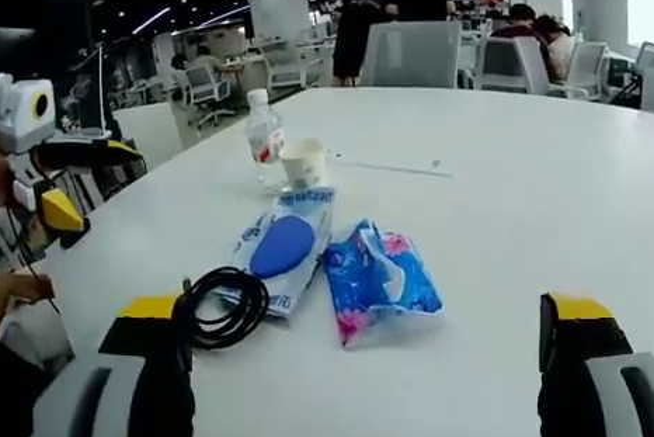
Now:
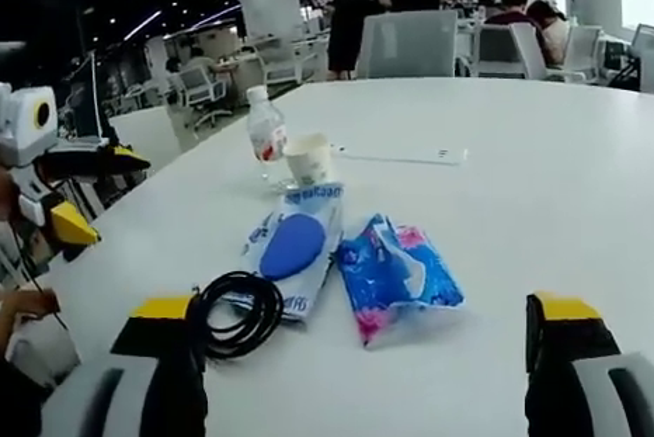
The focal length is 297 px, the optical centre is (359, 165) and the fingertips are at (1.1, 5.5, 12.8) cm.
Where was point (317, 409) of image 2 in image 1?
[295, 403]
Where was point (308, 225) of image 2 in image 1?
[299, 227]
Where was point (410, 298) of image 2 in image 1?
[388, 302]
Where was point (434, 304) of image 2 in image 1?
[413, 309]
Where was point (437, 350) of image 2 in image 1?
[414, 353]
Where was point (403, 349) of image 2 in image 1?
[381, 351]
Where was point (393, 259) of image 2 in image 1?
[376, 264]
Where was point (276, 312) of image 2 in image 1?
[262, 308]
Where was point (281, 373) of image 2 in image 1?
[264, 366]
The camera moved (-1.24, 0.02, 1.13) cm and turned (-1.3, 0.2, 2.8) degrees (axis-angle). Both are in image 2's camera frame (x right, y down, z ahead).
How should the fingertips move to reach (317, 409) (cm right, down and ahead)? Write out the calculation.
In image 1: (295, 403)
Lens distortion: significant, but it mostly cancels in the depth
With the camera's turn undone = (295, 403) rotated by (1.3, -0.2, -2.8) degrees = (306, 395)
Parallax in y = 395 - 409 = -14 px
Pixels from centre = 395 - 165 = 230 px
Depth = (focal length * move down - pixels from centre * move ahead) / parallax = (297 * 0.02 - 230 * 1.13) / (-14) = (5.94 - 259.9) / (-14) = -253.96 / (-14) = 18.1 cm
Right of the camera ≈ -3.4 cm
Down from the camera ≈ 20.0 cm
Offset = (right, down, depth) - fingertips = (-3.4, 20.0, 18.1) - (1.1, 5.5, 12.8) = (-4.5, 14.5, 5.3) cm
Is that point where the fingertips would close? no
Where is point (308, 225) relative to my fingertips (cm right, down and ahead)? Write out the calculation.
In image 1: (299, 227)
Lens distortion: small
With the camera's turn undone = (299, 227) rotated by (1.3, -0.2, -2.8) degrees = (301, 223)
Parallax in x = 301 - 308 = -7 px, too small to triangulate
Estimated depth ≈ 38.4 cm
Right of the camera ≈ -6.8 cm
Down from the camera ≈ 7.9 cm
Offset = (right, down, depth) - fingertips = (-6.8, 7.9, 38.4) - (1.1, 5.5, 12.8) = (-7.9, 2.4, 25.6) cm
Is that point where the fingertips would close? no
